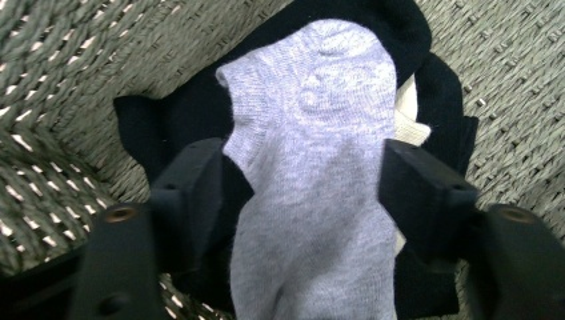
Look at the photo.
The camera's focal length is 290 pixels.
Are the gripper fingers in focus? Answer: No, they're blurry.
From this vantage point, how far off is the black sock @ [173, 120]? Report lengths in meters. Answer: 0.150
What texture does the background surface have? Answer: It has a woven, wicker-like texture.
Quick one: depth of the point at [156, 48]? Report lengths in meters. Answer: 0.159
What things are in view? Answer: A light grey sock, black fabric items that look like socks, a bit of cream fabric, a woven surface and dark gripper fingers.
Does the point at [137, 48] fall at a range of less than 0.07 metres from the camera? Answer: no
